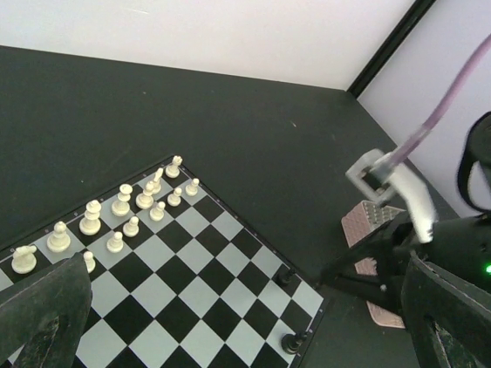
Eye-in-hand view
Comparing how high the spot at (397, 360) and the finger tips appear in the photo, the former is lower.
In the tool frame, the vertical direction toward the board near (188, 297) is down.
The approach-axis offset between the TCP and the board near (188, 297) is 17.4 centimetres.
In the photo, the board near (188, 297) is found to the left of the gripper.
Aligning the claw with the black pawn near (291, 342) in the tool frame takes 4.4 centimetres right and 24.4 centimetres down.
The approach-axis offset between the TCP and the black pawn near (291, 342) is 16.1 centimetres.
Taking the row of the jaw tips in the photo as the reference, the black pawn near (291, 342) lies below it.
